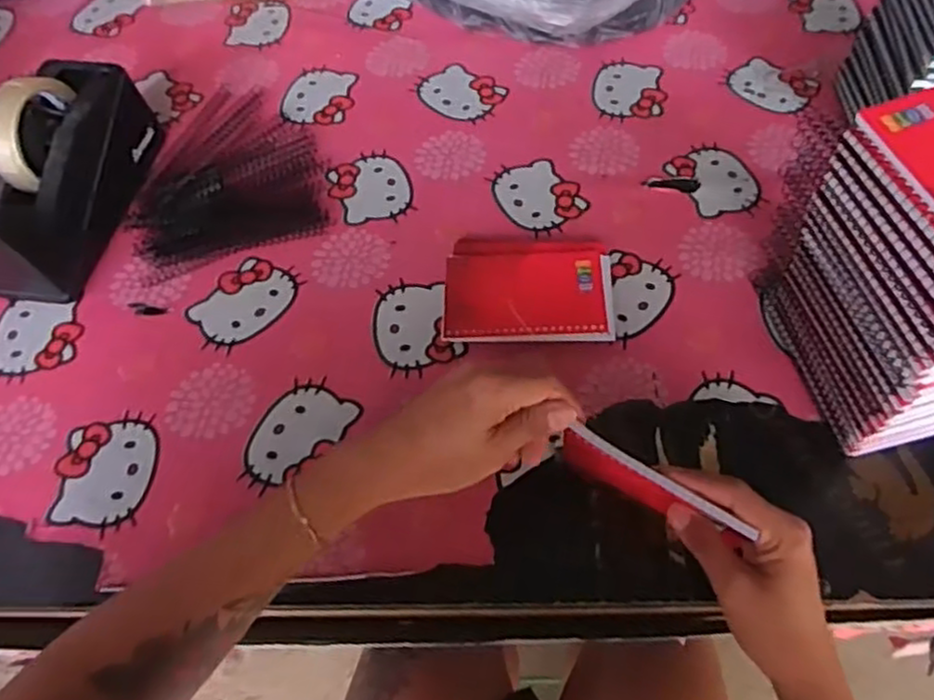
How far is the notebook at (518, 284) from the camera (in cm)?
58.9
